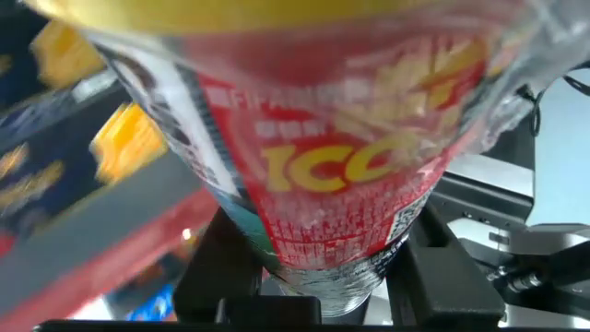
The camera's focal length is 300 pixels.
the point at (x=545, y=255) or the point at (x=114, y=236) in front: point at (x=114, y=236)
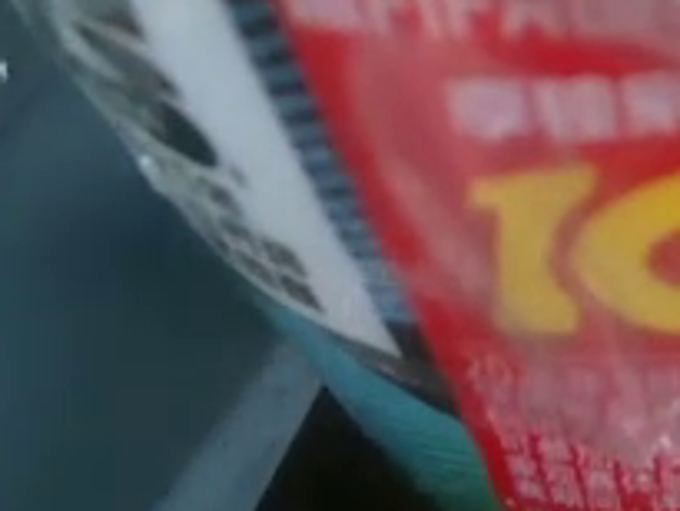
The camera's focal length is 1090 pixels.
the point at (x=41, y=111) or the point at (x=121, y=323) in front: point at (x=121, y=323)
